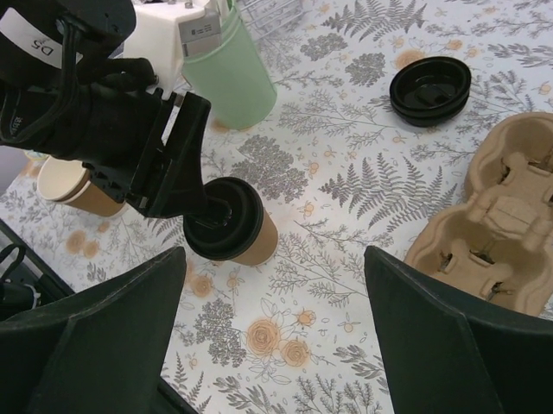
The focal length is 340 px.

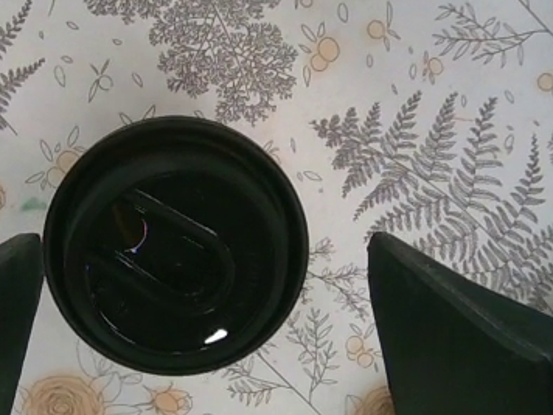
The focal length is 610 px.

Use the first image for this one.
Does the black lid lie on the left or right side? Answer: Right.
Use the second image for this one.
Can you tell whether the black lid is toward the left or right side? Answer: Left.
